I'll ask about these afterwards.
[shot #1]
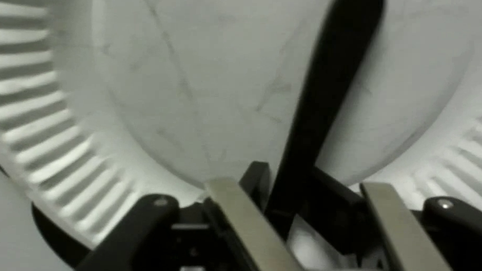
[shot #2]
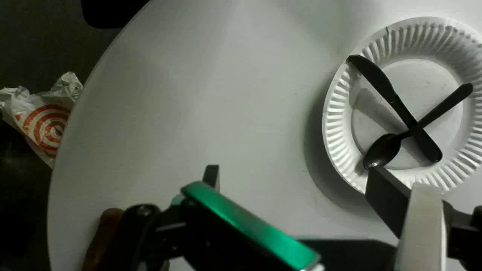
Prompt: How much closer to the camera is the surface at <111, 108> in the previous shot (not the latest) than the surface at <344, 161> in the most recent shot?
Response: 0.21 meters.

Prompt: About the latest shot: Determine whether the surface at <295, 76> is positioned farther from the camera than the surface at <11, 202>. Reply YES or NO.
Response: NO.

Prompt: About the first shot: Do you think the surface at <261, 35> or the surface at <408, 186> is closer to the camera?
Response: The surface at <261, 35>.

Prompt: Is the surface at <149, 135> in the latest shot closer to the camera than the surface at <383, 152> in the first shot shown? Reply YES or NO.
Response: NO.

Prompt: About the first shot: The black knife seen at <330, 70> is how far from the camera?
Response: 0.14 meters.

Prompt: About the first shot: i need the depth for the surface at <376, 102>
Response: 0.15 meters.

